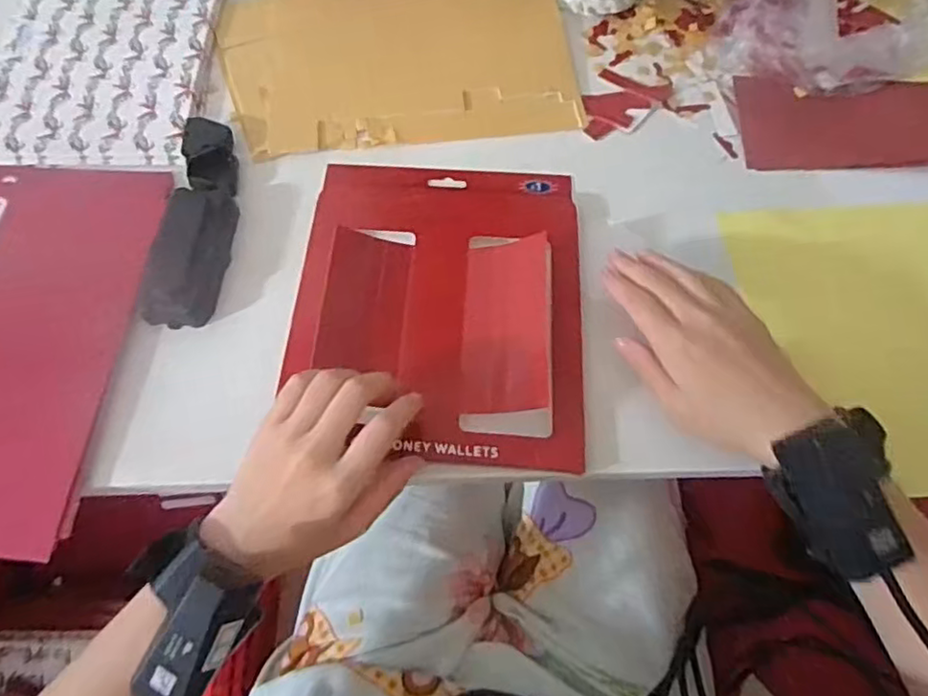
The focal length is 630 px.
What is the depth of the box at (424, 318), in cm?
43.7
